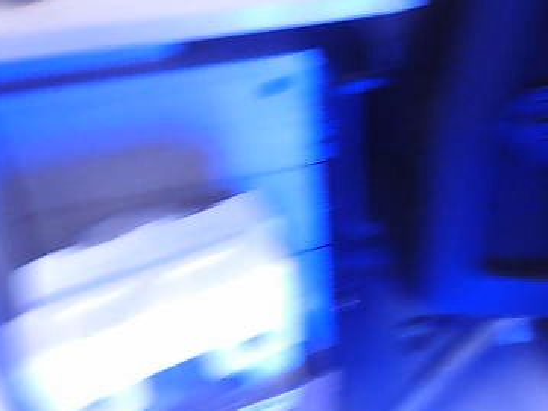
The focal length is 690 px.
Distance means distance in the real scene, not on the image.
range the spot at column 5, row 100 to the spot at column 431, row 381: 68 centimeters
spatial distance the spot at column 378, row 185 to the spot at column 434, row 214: 17 centimeters
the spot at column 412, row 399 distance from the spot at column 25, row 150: 62 centimeters
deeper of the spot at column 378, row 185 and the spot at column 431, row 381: the spot at column 431, row 381
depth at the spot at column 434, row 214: 67 centimeters
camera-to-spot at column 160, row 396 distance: 77 centimeters
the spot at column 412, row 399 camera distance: 99 centimeters
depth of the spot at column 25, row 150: 87 centimeters
